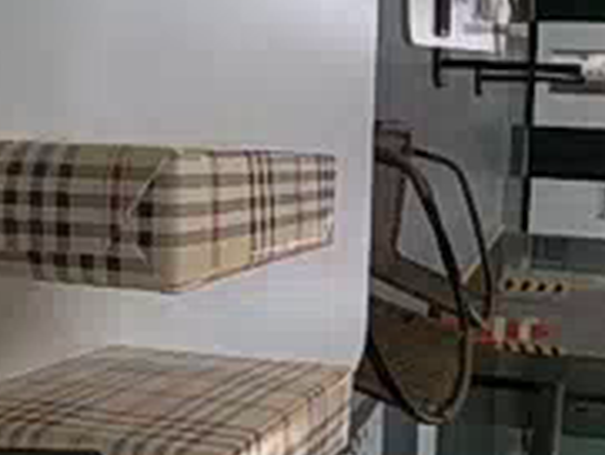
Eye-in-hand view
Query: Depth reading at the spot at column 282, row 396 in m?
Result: 0.27
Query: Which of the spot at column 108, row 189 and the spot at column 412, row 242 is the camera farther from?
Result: spot at column 412, row 242
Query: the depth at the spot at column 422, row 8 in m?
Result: 1.20
